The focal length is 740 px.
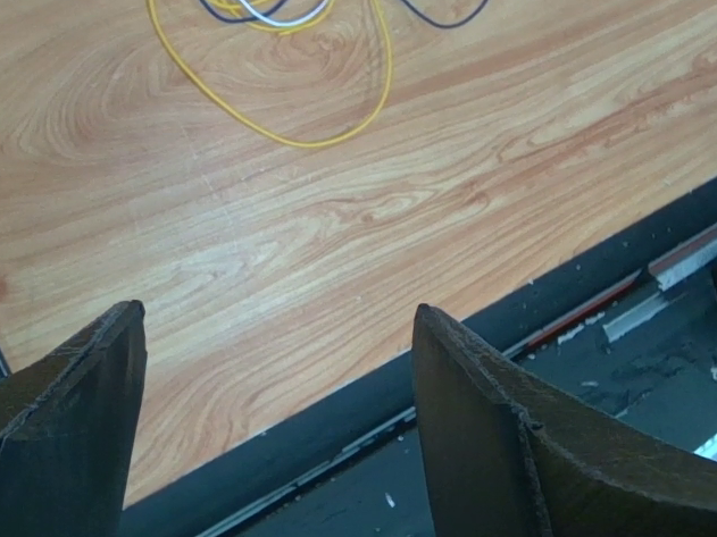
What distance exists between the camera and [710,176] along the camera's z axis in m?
0.512

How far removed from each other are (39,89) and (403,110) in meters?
0.185

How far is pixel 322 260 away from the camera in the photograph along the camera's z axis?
0.373m

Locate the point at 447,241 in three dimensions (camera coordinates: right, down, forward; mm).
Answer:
(47, -15, 411)

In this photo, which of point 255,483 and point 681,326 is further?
point 681,326

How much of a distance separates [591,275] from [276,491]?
23.5cm

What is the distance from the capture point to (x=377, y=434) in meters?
0.402

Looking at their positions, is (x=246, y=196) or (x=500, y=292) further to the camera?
(x=500, y=292)

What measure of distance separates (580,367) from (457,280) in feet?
0.339

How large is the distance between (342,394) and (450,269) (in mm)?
91

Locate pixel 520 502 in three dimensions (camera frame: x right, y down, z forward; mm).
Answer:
(18, 26, 85)

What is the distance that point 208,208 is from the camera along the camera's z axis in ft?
1.123

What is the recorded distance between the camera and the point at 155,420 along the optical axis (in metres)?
0.334

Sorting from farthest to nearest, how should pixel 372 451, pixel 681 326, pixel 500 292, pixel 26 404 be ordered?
pixel 681 326, pixel 500 292, pixel 372 451, pixel 26 404

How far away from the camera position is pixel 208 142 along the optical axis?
341 mm

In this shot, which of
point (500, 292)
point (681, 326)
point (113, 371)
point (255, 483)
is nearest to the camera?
point (113, 371)

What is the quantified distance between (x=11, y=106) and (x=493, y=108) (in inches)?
10.10

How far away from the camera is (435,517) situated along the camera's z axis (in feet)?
0.423

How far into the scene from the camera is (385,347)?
15.52 inches

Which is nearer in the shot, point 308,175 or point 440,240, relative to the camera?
point 308,175

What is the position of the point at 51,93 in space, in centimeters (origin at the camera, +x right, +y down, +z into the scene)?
(-13.3, -7.6, 30.5)

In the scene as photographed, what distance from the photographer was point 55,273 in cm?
30.9
